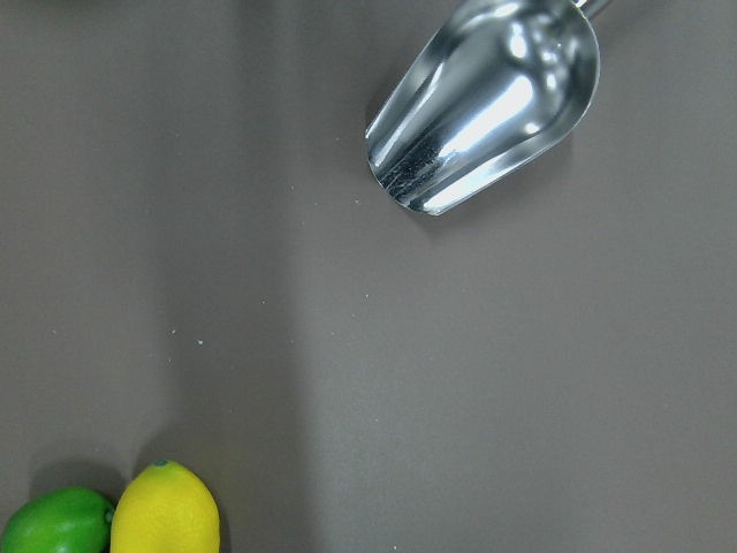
Q: Tell me if the surface at [78, 297] is beyond 20 inches from the camera. Reply YES or NO.
A: NO
Q: Estimate the camera's range to the surface at [640, 313]. Measure in inches.
A: approximately 14.2 inches
Q: Tell me the distance from the viewpoint to the surface at [607, 133]. Measure in inches.
A: approximately 13.7 inches
Q: Need depth of the surface at [409, 103] from the camera. Measure in inches.
A: approximately 12.8 inches
Q: What's the distance from my viewpoint to the surface at [221, 433], in inches?
A: approximately 14.7 inches
